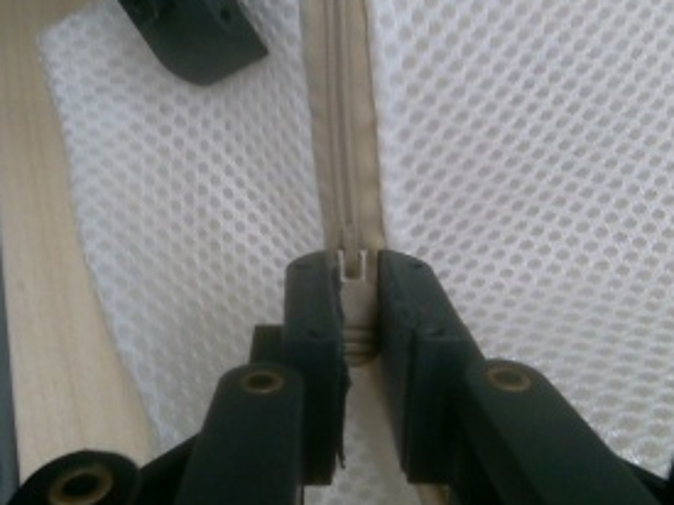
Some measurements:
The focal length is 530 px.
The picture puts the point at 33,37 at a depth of 16.2 cm.
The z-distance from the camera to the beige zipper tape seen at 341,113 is 10.6 cm.
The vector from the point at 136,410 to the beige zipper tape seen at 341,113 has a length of 8.7 cm.
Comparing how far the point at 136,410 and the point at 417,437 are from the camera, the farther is the point at 136,410.
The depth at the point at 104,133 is 14.2 cm.
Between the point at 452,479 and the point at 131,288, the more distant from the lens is the point at 131,288.
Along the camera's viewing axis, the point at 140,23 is 12.2 cm out.
